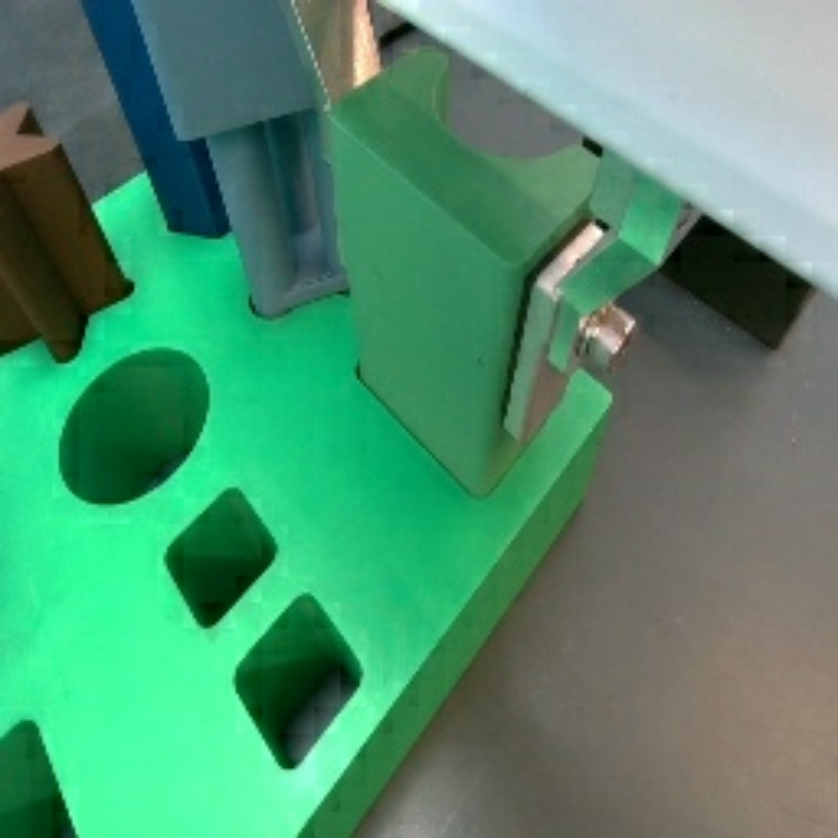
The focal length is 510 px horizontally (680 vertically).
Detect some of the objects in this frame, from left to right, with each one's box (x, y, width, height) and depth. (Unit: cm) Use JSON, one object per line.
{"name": "brown plastic block", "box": [0, 105, 131, 255], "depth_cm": 19.2}
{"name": "green board with holes", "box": [0, 177, 609, 661], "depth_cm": 19.2}
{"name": "blue plastic block", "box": [82, 0, 147, 236], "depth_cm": 21.0}
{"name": "gray plastic block", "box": [210, 111, 137, 207], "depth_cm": 17.3}
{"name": "green plastic block", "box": [331, 49, 268, 445], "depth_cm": 11.6}

